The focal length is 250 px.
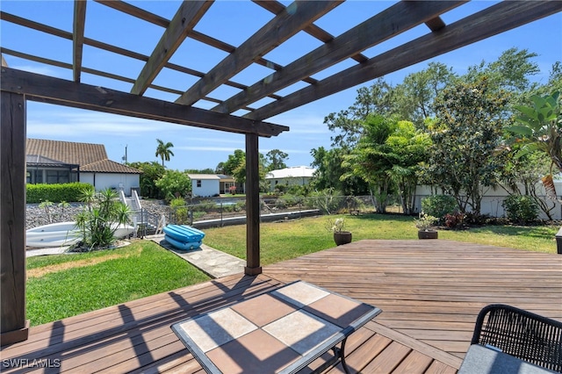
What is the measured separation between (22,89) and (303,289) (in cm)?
308

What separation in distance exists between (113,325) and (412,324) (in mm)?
3060

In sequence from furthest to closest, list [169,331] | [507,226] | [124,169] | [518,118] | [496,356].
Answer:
[124,169]
[507,226]
[518,118]
[169,331]
[496,356]

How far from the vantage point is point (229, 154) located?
116 feet

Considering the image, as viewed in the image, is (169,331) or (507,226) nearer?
(169,331)

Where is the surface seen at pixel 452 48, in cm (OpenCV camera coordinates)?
(124, -100, 179)

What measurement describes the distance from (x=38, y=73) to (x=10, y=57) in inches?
10.6

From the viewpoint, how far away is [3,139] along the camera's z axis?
2.21 m

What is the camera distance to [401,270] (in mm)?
4051

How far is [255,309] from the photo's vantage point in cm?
186

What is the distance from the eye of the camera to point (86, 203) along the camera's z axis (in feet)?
24.3

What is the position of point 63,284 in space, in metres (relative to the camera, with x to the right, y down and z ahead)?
(-3.53, 1.59, 4.01)

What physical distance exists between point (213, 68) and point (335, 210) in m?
12.3

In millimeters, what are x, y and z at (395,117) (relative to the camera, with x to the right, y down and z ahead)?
(6788, -4135, 14617)

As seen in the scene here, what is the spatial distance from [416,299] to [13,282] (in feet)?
13.8

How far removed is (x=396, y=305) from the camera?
2910mm

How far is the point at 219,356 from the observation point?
1330 millimetres

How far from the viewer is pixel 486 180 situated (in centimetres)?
906

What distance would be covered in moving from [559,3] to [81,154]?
2716 centimetres

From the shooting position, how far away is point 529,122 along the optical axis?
6457 millimetres

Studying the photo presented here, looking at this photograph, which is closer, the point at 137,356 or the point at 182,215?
the point at 137,356

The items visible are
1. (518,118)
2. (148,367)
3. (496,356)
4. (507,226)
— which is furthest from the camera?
(507,226)

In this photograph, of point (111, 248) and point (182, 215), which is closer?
point (111, 248)
